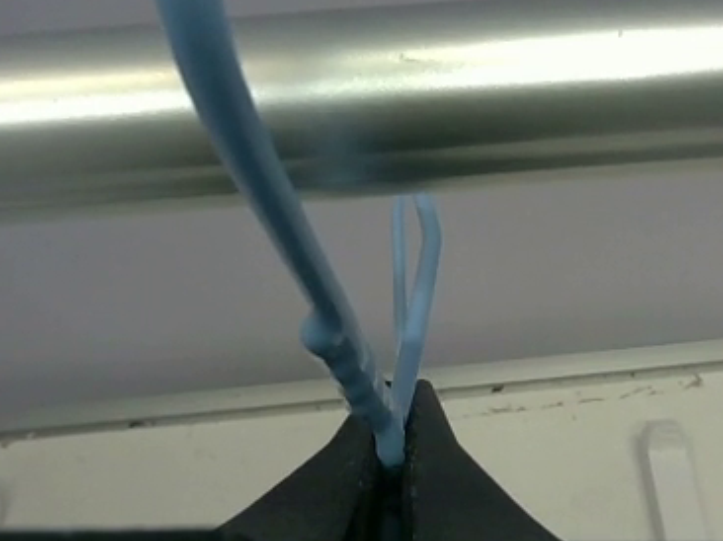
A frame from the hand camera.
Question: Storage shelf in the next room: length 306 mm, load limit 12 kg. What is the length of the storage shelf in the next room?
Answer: 306 mm

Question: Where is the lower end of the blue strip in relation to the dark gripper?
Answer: It is held between the gripper's dark fingers.

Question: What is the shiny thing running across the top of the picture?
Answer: A silver metal bar or tube

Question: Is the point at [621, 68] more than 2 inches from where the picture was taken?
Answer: yes

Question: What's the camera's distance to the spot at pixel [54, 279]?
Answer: 21.4 inches

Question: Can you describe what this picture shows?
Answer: A dark gripper at the bottom holds a blue, bendy strip or cord near a shiny metal bar, with a pale surface behind.

